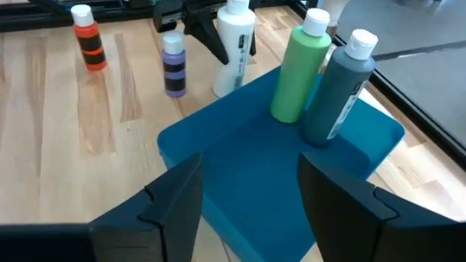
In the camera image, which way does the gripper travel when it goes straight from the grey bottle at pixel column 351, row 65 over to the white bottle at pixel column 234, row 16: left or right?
left
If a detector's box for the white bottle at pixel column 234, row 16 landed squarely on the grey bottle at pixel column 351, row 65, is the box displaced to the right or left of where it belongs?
right
